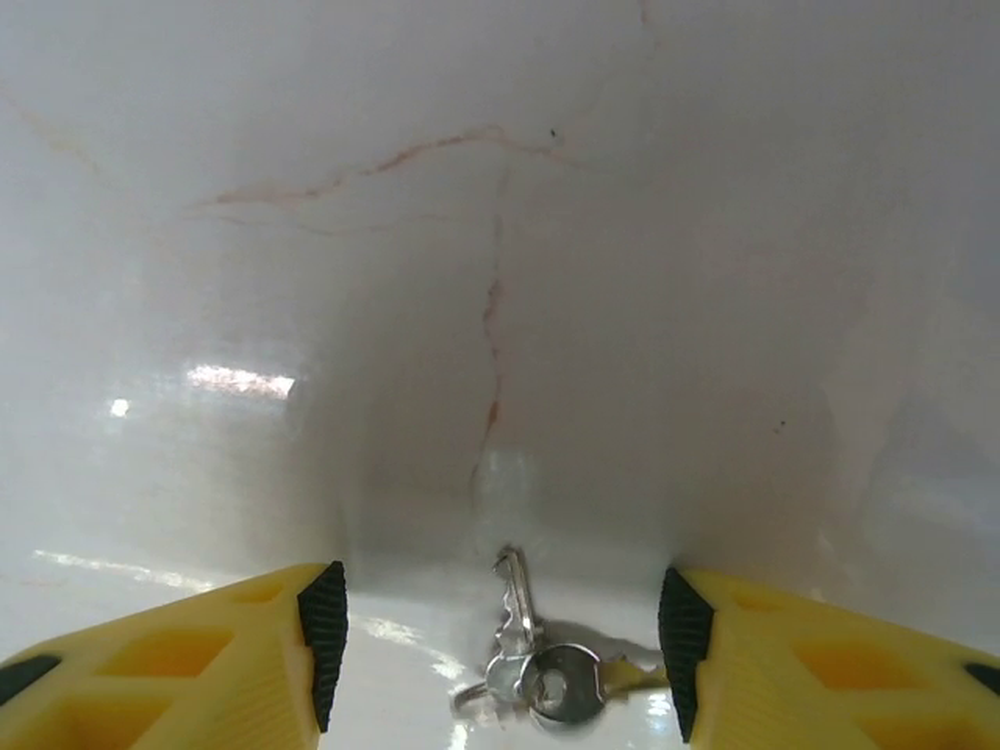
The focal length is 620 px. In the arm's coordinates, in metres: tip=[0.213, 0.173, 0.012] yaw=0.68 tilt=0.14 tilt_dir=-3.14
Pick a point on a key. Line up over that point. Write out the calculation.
Key: pixel (539, 664)
Going straight down, the gripper lands at: (506, 586)
Error right in the image ≈ 0.006 m
Error up in the image ≈ -0.015 m
Image right, in the arm's axes = (cos(yaw), sin(yaw)) = (cos(0.68), sin(0.68)) = (0.778, 0.629)
Image up, in the arm's axes = (-sin(yaw), cos(yaw)) = (-0.629, 0.778)
Move = error right × image right + error up × image up = 0.006 × (0.778, 0.629) + (-0.015) × (-0.629, 0.778) = (0.014, -0.008) m
New position = tip + move = (0.213, 0.173) + (0.014, -0.008) = (0.227, 0.165) m
Length of the move = √(0.014² + (-0.008)²) = 0.016 m
Already lined up (within 0.02 m)? 0.016 < 0.02, so yes
